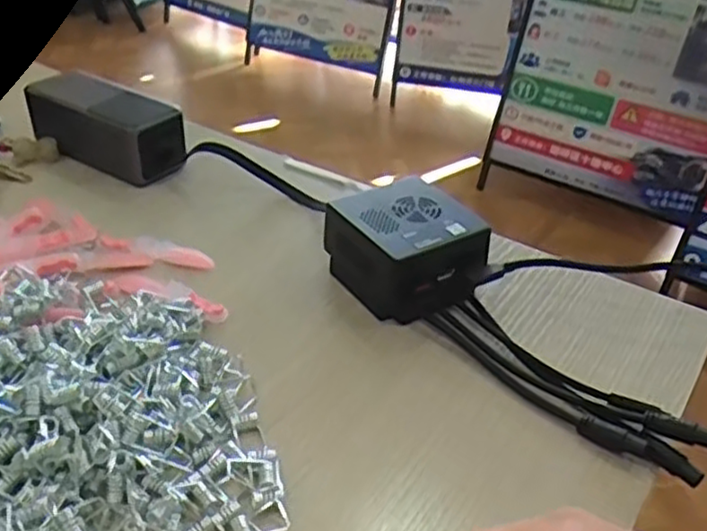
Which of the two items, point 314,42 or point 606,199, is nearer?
point 606,199

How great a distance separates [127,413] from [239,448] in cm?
5.4

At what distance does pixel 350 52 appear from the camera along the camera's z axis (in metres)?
2.585

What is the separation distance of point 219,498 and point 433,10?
2372 millimetres

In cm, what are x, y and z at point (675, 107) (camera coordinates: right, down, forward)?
(85.0, -41.8, 186.7)

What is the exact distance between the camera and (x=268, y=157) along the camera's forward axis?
0.577 meters

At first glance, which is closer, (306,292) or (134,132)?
(306,292)

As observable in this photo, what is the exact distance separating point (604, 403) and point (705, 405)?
113.0 cm

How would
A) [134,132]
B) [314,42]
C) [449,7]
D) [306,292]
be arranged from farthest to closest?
[314,42], [449,7], [134,132], [306,292]

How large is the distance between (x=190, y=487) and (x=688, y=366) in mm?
270

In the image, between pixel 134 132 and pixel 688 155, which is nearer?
pixel 134 132

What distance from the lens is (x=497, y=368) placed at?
38.4cm

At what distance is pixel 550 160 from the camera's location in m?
1.896

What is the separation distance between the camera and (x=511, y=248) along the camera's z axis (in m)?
0.490

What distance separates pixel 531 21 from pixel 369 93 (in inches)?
28.97

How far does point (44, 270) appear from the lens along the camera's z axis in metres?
0.423

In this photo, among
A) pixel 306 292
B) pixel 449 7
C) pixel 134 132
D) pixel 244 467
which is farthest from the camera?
pixel 449 7

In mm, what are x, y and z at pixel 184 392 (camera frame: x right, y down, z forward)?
(-83, 62, 347)

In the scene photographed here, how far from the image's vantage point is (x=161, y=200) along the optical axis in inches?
20.93

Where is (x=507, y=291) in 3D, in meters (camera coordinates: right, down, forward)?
(0.097, 0.017, 0.446)

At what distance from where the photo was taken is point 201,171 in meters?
0.559

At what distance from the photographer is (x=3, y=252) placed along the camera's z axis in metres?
0.426

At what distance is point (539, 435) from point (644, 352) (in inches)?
3.62
